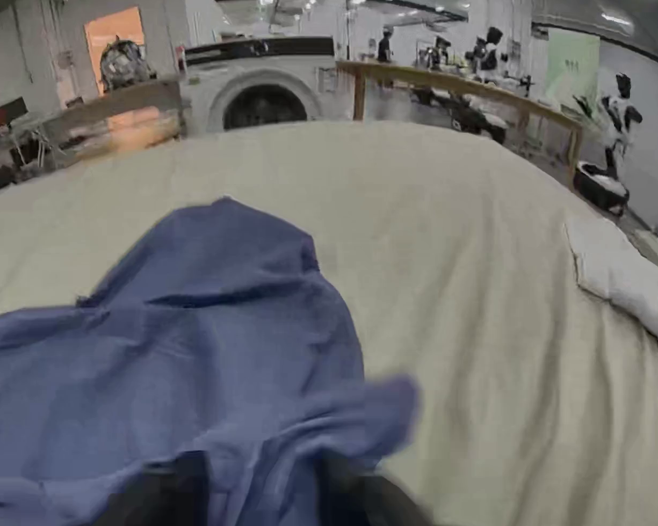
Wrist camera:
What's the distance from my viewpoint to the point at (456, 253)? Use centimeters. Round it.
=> approximately 31cm
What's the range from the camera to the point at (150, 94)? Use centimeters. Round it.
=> approximately 108cm
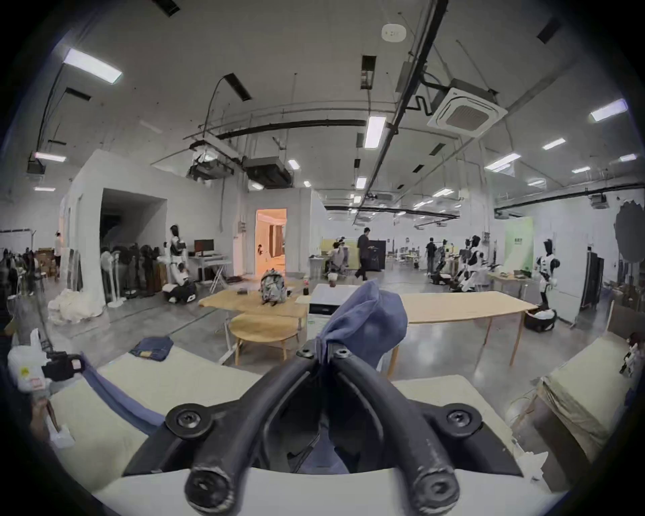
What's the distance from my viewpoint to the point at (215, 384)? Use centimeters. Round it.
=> approximately 72cm
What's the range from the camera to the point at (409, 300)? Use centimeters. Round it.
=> approximately 169cm
